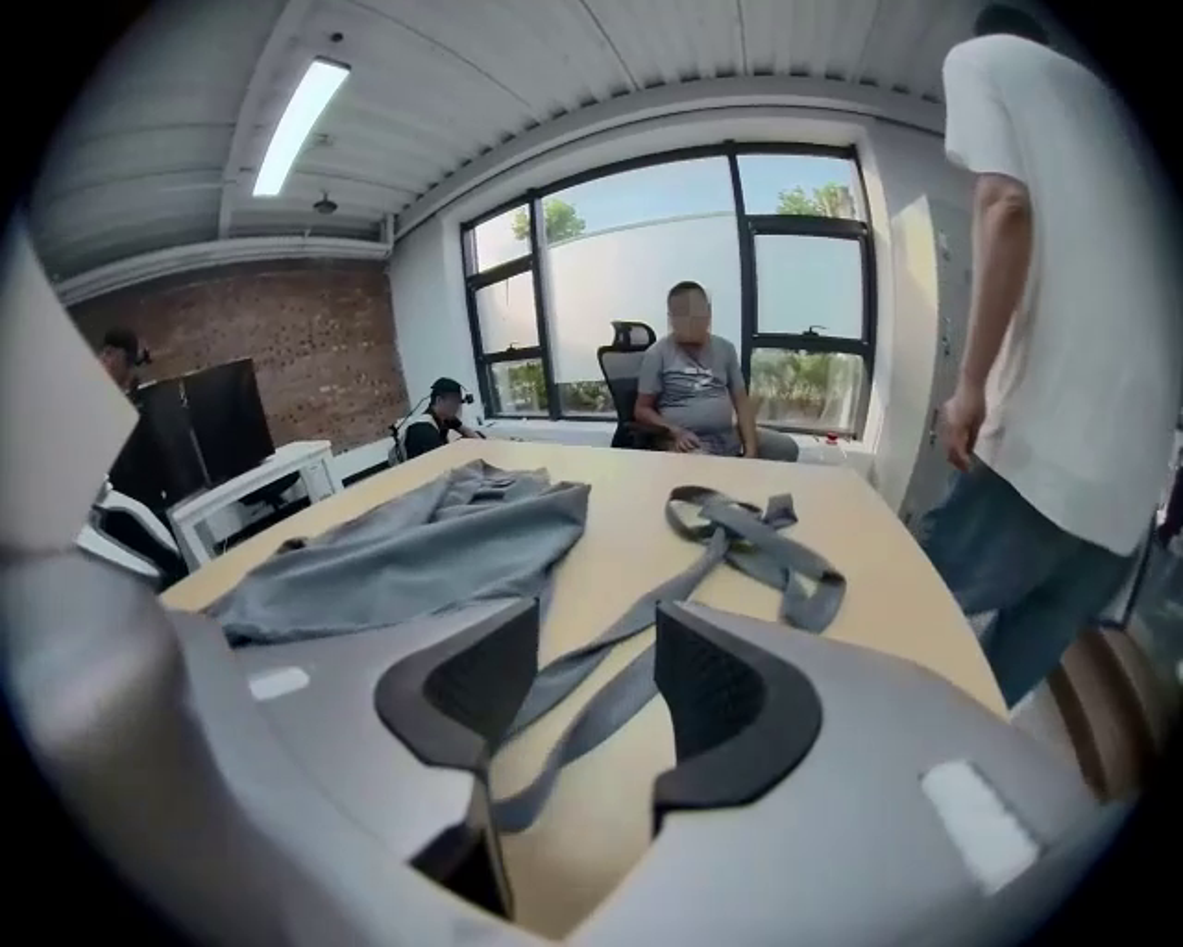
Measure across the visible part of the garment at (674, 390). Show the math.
Real size ~ 44.6 cm
Edges: (637, 387), (731, 396)
Size in the image = sqrt((731 - 637)**2 + (396 - 387)**2) = 94 px
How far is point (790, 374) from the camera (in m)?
1.718
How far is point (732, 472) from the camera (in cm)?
44.3
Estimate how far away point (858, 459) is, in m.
1.350
